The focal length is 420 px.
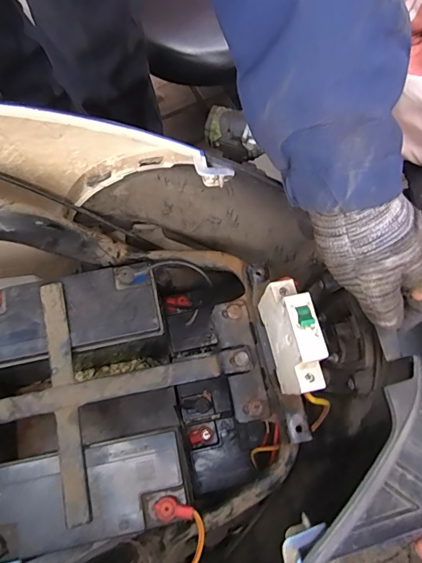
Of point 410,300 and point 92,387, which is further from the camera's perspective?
point 92,387

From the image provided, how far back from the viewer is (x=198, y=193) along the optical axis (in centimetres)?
38.9

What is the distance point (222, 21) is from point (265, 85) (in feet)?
0.192

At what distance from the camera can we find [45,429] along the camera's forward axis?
473 millimetres

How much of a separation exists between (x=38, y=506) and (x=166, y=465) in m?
0.109

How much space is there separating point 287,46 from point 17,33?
0.601m

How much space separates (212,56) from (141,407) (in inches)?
26.22

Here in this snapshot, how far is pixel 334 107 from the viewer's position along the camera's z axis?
223mm

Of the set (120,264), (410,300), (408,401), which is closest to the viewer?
(408,401)

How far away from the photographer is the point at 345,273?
0.270 m

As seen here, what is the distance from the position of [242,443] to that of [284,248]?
0.223m

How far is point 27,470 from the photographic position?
1.168 feet

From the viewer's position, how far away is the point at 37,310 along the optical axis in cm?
39.8

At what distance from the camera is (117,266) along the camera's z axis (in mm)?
420

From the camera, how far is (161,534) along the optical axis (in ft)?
1.157

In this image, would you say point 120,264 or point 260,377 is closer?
point 260,377

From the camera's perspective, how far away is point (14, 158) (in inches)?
14.76

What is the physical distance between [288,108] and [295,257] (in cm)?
19.0

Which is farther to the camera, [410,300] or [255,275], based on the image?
[255,275]

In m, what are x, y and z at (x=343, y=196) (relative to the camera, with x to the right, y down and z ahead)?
(0.078, -0.050, 0.248)

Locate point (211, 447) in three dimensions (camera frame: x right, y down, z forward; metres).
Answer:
(0.001, 0.184, 0.468)

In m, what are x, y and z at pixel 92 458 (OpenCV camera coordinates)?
(-0.101, 0.151, 0.360)

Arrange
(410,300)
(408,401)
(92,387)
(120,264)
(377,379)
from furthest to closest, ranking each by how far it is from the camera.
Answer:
(120,264) → (92,387) → (377,379) → (410,300) → (408,401)
